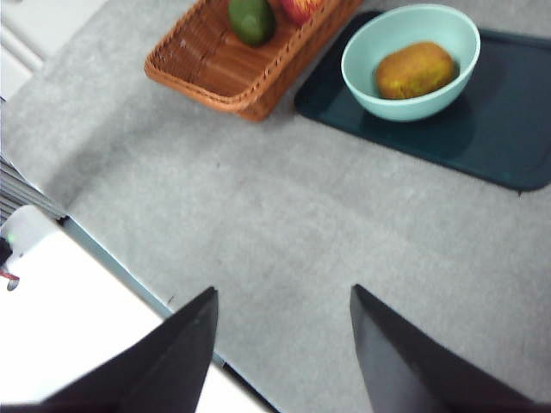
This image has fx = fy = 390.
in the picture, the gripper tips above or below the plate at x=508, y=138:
below
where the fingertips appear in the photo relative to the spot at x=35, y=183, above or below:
below
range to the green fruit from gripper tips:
433 millimeters
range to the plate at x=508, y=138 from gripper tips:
305 millimeters
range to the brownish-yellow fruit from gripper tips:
302 millimeters
